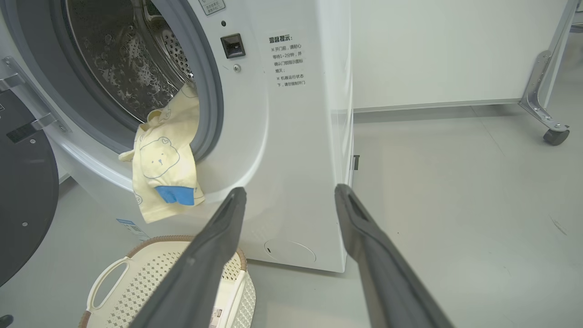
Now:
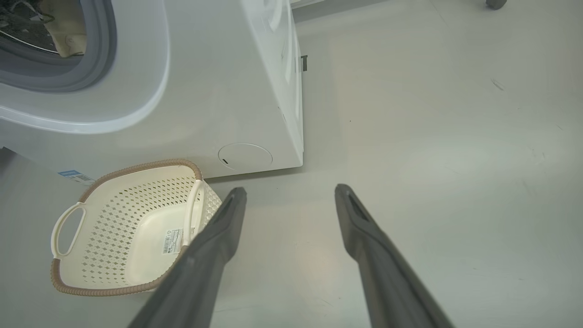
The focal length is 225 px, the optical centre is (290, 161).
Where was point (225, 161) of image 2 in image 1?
[269, 250]
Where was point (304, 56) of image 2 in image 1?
[356, 156]
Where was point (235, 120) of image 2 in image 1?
[293, 222]
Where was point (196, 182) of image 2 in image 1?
[241, 273]
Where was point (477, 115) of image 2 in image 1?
[538, 258]
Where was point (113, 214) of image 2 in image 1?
[150, 273]
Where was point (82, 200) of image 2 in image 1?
[129, 255]
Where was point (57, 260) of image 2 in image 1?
[88, 313]
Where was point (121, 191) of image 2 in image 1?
[165, 253]
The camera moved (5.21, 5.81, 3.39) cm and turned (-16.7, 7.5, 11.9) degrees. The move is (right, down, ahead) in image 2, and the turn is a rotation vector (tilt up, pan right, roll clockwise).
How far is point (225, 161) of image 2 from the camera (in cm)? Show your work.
In image 1: (269, 250)
Lens distortion: small
Corrected for the turn = (269, 250) rotated by (16.7, -7.5, -11.9) degrees = (253, 187)
Shift in x = 253 − 225 = 28 px
Pixels from centre = 253 − 290 = -37 px
Depth = (focal length × move right − pixels from centre × move ahead) ÷ shift = (225 × 5.21 − (-37) × 3.39) ÷ 28 = (1172.25 − (-125.43)) ÷ 28 = 1297.68 ÷ 28 = 46.3 cm
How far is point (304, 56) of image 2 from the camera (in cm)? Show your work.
In image 1: (356, 156)
Lens distortion: small
Corrected for the turn = (356, 156) rotated by (16.7, -7.5, -11.9) degrees = (318, 78)
Shift in y = 78 − 56 = 22 px
Pixels from centre = 78 − 161 = -83 px
Depth = (focal length × move down − pixels from centre × move ahead) ÷ shift = (225 × 5.81 − (-83) × 3.39) ÷ 22 = (1307.25 − (-281.37)) ÷ 22 = 1588.62 ÷ 22 = 72.2 cm
